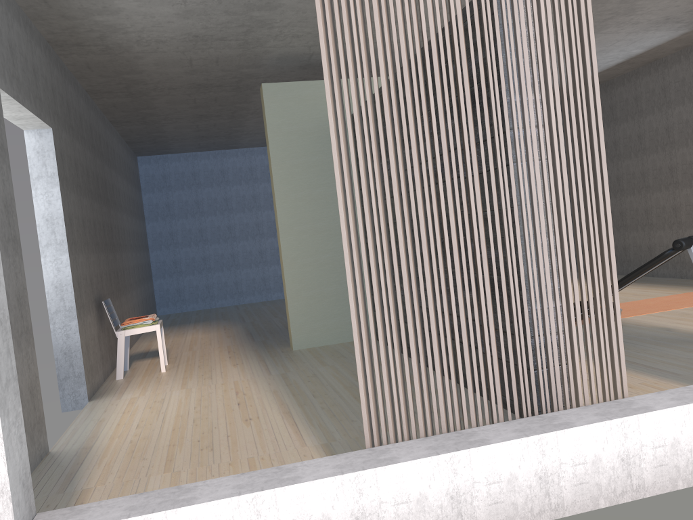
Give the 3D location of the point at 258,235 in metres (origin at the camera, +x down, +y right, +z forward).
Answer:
(-0.44, -1.59, 10.80)

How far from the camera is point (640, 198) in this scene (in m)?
8.12

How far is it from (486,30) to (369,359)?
130 cm

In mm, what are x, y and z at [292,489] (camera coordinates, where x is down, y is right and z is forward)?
(730, -173, 1911)

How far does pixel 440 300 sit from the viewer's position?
225 centimetres

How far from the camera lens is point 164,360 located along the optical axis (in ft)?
17.5

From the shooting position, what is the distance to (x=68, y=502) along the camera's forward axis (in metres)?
2.65

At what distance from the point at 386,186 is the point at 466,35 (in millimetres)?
1423

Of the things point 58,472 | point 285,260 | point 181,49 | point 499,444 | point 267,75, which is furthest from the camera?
point 267,75

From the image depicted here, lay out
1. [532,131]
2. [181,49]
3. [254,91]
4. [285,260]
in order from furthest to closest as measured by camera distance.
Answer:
[254,91] > [285,260] > [181,49] > [532,131]

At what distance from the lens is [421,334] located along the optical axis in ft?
7.34

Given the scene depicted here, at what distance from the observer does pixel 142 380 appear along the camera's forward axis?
510cm

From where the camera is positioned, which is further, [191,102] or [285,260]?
[191,102]

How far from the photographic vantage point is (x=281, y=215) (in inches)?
222

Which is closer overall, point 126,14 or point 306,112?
point 126,14

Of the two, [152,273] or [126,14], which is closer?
[126,14]

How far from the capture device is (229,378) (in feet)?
15.7

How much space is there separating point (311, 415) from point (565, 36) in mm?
2393

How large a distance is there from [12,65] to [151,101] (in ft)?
10.6

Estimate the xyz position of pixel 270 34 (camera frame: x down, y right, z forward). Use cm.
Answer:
(-189, -64, 503)

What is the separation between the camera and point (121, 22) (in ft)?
14.5

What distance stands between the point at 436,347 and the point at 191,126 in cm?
699

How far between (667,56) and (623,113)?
1.01 meters
